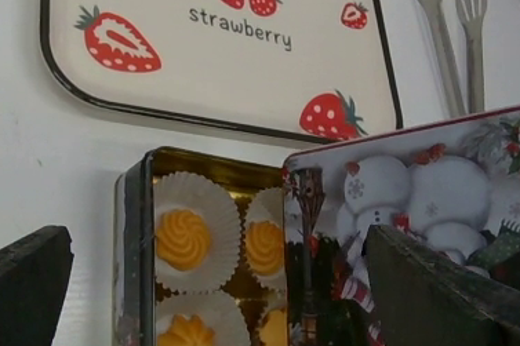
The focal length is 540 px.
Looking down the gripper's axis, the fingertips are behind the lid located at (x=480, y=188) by 75 millimeters.
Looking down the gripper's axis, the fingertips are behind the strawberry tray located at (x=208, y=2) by 320 millimeters.
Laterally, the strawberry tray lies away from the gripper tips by 18 millimeters to the left.
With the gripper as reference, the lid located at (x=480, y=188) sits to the right.
